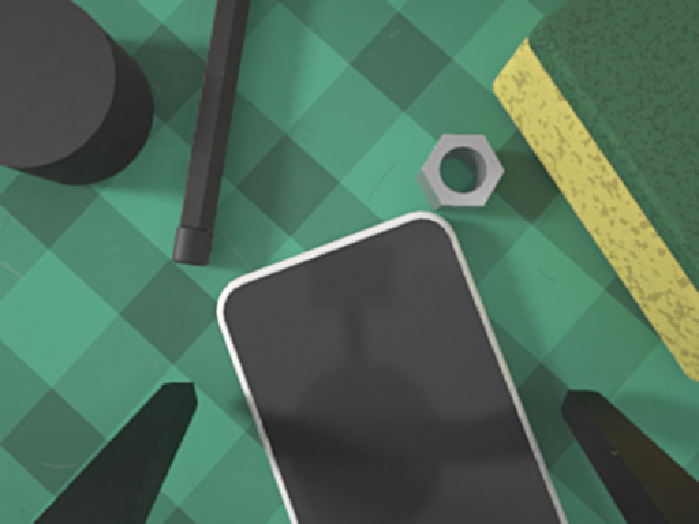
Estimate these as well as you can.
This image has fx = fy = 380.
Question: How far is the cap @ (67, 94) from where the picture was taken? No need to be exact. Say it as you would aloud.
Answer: ninety-four millimetres

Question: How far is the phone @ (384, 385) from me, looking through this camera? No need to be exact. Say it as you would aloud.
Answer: one hundred two millimetres

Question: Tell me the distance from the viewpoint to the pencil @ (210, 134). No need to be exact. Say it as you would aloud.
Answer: one hundred four millimetres

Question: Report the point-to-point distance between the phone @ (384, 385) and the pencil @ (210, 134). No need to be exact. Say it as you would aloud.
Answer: eighty-three millimetres

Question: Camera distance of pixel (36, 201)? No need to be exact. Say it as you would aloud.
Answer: one hundred twelve millimetres

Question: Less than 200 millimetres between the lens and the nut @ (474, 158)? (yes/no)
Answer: yes

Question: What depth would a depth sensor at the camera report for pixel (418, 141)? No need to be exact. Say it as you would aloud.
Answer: one hundred thirteen millimetres

